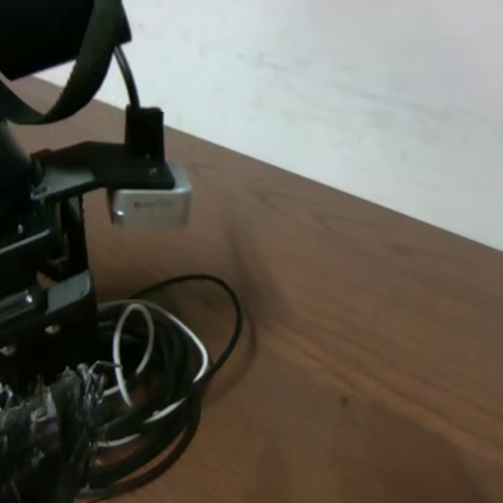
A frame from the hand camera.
### How much more must the gripper move forward for its fingers to be level with the coil located at [166, 366]?
(A) 56.8 centimetres (B) 37.7 centimetres (C) 16.6 centimetres (D) 25.0 centimetres
(C)

### Is the coil located at [166, 366] left or right of the gripper, and by how much?
(A) right 9.4 centimetres (B) left 9.4 centimetres
(B)

